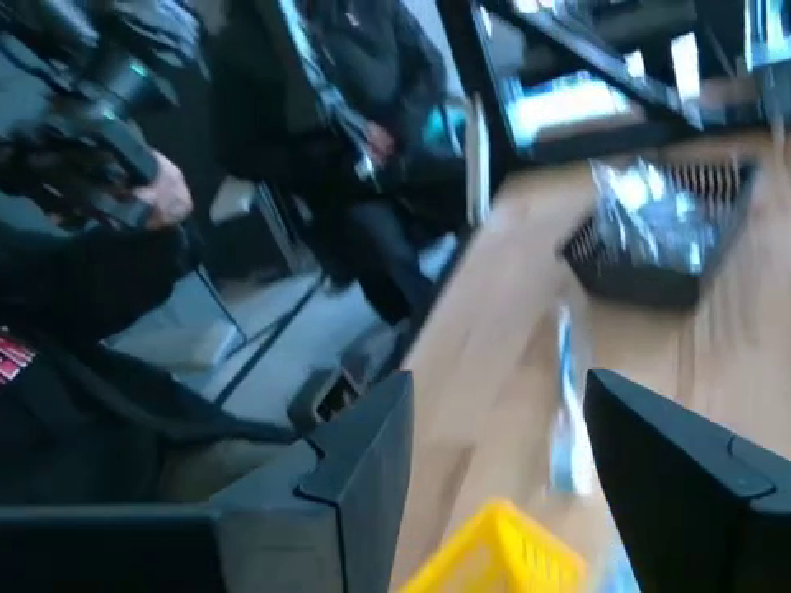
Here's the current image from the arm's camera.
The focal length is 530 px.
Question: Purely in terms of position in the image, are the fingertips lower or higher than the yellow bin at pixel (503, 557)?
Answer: higher

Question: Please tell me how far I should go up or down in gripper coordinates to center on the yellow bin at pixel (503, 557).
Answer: down 5.7 inches

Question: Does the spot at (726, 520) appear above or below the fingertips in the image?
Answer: below

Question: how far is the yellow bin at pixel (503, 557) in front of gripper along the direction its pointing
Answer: 3.6 inches

